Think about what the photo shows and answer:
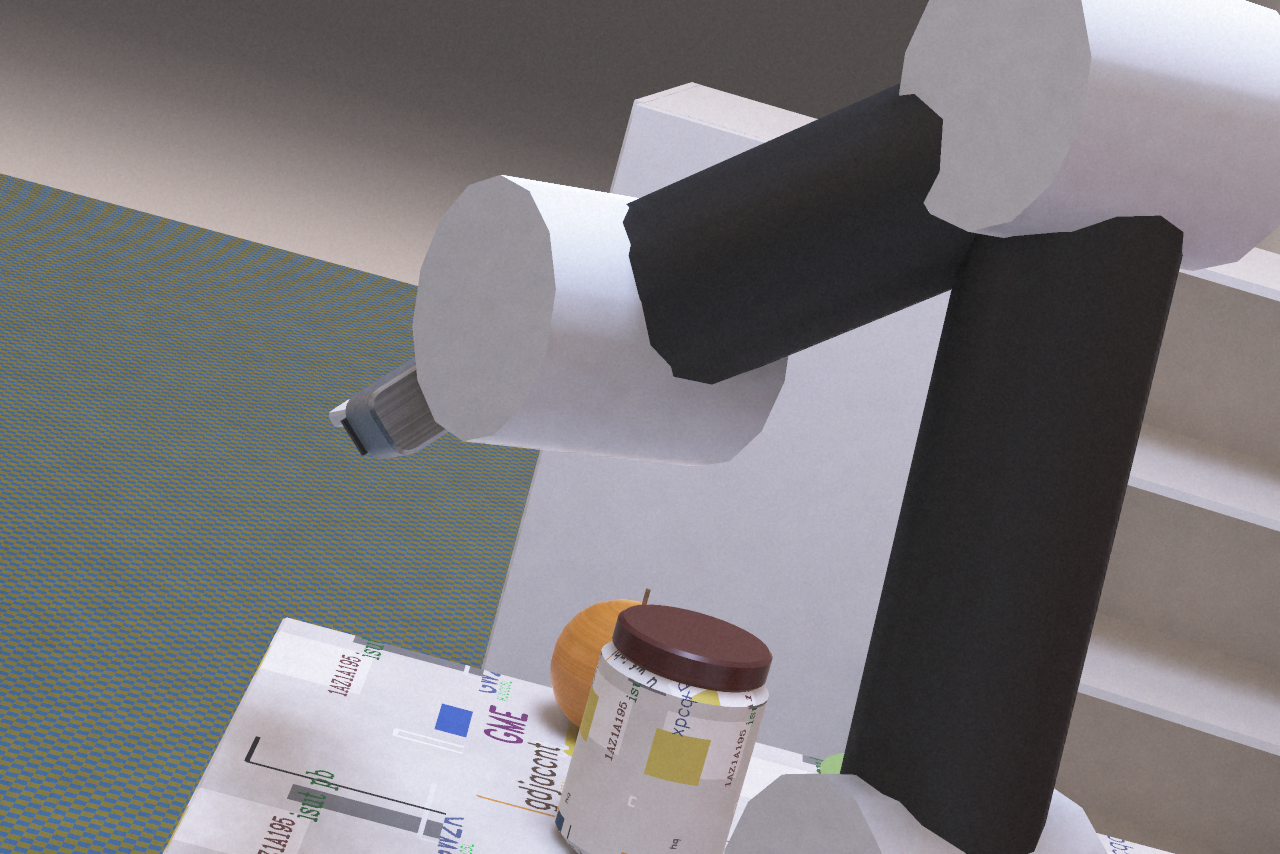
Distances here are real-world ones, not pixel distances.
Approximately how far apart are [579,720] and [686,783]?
184 millimetres

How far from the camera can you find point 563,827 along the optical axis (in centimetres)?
142.6

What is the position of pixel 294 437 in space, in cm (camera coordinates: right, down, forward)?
(-51.4, 1.6, 453.0)

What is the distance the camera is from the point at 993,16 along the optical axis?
3.190 feet

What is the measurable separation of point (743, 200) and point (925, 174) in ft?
0.218

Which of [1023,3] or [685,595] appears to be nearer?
[1023,3]

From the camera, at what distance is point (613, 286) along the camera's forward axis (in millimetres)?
1031

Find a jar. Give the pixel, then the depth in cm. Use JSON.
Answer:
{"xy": [665, 735], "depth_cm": 139.1}

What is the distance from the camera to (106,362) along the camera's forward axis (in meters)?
4.664

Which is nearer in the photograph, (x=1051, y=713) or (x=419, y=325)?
(x=1051, y=713)

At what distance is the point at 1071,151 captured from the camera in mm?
938

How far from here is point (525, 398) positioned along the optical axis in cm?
102.5

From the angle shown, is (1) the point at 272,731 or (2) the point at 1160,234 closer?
(2) the point at 1160,234

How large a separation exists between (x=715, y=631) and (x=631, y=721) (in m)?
0.067

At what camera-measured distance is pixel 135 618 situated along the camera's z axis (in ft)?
11.610

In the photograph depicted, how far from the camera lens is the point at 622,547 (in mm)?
2416

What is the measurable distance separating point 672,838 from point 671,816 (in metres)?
0.011

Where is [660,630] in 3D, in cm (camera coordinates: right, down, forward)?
(0.9, 9.4, 141.0)
